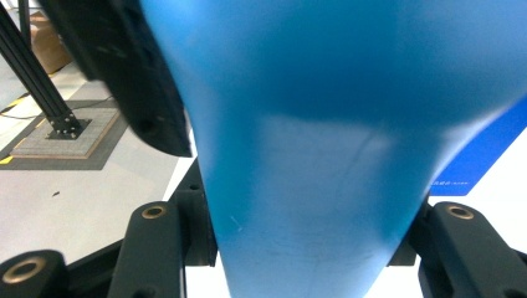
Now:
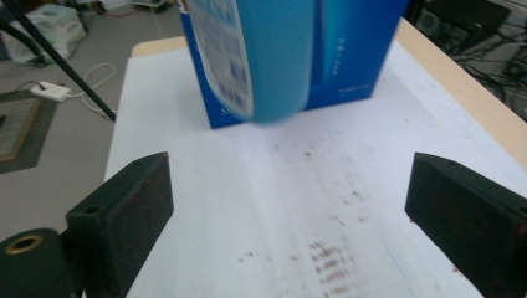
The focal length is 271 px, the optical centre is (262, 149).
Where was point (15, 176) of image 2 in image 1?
[83, 175]
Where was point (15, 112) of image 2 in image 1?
[99, 118]
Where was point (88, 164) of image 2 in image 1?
[144, 178]
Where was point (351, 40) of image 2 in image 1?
hidden
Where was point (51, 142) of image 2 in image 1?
[119, 150]
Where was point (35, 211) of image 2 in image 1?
[89, 212]
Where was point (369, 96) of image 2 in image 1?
[467, 192]
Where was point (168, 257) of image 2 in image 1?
out of view
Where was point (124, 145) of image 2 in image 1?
hidden
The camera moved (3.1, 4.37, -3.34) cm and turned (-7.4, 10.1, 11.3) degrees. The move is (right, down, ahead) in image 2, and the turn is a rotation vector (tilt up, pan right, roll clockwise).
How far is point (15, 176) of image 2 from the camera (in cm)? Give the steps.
Same point in image 1: (83, 175)
Lens distortion: small
With the camera's turn undone = (83, 175) rotated by (7.4, -10.1, -11.3) degrees = (15, 186)
Shift in y = 186 - 176 = 10 px
Pixels from centre = 186 - 149 = 37 px
Depth = (focal length * move down - pixels from centre * move ahead) / shift = (271 * 4.37 - 37 * (-3.34)) / 10 = (1184.27 - (-123.58)) / 10 = 1307.85 / 10 = 130.8 cm
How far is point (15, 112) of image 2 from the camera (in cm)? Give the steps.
Same point in image 1: (99, 118)
Lens distortion: small
With the camera's turn undone = (99, 118) rotated by (7.4, -10.1, -11.3) degrees = (15, 118)
Shift in y = 118 - 112 = 6 px, too small to triangulate
Estimated depth ≈ 159.1 cm
